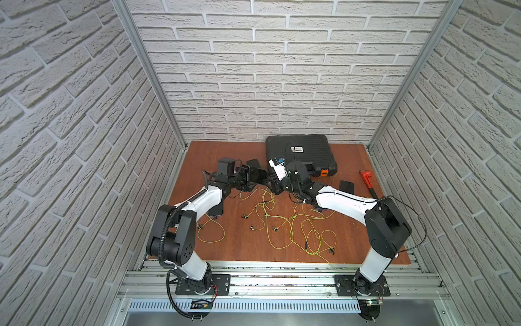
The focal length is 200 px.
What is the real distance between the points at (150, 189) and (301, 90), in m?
0.88
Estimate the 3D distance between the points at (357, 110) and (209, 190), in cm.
90.6
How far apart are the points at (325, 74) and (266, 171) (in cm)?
53.8
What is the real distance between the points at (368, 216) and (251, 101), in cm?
79.9
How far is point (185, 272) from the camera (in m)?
0.56
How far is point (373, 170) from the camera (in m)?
1.12
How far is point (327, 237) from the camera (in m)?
0.88
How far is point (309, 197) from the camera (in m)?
0.66
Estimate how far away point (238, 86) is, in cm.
97.8
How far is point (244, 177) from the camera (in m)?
0.81
